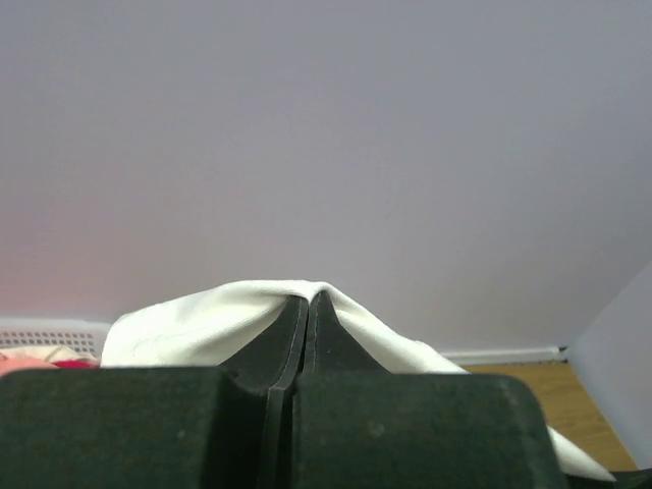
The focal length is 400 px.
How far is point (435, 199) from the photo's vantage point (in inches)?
22.04

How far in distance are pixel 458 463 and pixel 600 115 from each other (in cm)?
62.4

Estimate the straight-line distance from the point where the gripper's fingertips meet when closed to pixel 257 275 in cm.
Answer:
46.6

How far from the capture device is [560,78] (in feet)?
1.549

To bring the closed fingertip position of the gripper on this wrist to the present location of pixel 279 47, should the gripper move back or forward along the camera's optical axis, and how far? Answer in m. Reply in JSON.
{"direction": "forward", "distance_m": 0.251}

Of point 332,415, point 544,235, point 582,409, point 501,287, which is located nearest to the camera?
point 332,415

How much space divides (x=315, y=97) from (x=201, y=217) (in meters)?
0.212

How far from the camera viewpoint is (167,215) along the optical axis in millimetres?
508

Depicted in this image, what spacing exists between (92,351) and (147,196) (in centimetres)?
29.5

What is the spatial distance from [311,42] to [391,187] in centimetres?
21.1

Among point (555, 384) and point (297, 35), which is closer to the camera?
point (297, 35)

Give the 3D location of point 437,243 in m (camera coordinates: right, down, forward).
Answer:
(0.169, -0.008, 0.618)

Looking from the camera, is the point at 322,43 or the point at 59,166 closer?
the point at 322,43

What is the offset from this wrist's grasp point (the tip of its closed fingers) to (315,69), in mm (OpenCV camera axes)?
(-8, -209, 271)

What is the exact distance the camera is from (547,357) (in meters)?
0.874

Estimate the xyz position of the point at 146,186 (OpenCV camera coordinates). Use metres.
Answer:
(-0.220, -0.075, 0.478)

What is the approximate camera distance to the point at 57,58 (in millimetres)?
377

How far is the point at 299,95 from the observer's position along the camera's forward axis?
1.426 feet

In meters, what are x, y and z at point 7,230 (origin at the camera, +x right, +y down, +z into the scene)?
(-0.396, -0.023, 0.486)

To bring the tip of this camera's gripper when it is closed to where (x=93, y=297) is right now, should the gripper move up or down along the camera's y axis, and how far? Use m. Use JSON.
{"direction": "down", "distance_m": 0.052}

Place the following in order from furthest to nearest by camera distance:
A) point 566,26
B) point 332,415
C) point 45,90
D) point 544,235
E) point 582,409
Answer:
1. point 582,409
2. point 544,235
3. point 566,26
4. point 45,90
5. point 332,415

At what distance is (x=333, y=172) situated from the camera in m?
0.506

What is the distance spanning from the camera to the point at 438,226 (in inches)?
23.40

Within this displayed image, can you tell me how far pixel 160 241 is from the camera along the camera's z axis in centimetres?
53.3

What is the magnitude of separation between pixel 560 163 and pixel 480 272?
0.214 metres

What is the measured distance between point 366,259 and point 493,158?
9.01 inches

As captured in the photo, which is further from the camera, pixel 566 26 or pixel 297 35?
pixel 566 26
